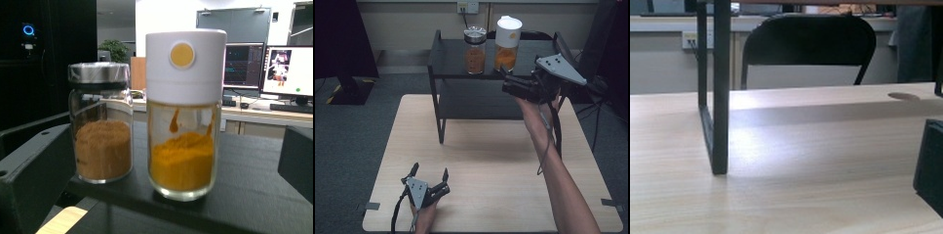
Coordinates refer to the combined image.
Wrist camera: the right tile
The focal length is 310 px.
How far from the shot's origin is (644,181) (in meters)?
0.24

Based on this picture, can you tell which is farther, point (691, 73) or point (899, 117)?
point (691, 73)

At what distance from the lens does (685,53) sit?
1.45m

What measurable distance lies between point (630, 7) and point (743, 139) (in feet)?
7.03

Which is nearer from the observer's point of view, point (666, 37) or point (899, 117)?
point (899, 117)

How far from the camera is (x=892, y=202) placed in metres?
0.24

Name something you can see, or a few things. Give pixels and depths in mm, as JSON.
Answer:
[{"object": "black chair", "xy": [807, 46], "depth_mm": 985}]

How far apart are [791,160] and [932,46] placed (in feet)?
4.67

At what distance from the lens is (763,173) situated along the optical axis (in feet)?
0.87

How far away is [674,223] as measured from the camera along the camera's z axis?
0.626ft

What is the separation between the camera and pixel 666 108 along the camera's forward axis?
17.00 inches

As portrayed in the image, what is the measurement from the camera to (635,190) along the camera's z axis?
22.1cm

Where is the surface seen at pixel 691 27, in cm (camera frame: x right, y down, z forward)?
(-45.0, -42.8, 141.4)

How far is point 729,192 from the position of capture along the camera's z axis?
234 millimetres

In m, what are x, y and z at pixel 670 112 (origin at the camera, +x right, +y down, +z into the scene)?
(-0.162, -0.006, 0.414)

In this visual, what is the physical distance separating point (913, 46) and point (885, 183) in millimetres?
1389

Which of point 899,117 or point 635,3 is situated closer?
point 899,117
